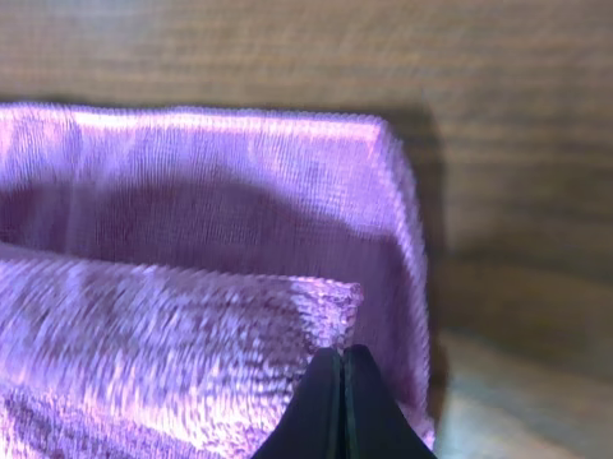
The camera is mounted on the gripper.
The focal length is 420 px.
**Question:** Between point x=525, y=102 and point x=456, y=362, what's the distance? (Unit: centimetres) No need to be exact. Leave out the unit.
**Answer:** 7

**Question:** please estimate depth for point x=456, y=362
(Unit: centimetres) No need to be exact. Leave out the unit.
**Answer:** 11

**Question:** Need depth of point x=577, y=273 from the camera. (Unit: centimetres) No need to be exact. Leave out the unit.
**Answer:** 10

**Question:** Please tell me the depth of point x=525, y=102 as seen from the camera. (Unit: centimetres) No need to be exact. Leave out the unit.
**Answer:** 11

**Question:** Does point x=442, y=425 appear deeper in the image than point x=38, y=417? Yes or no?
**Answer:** No.

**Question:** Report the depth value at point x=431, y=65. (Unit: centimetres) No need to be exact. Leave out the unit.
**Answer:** 12

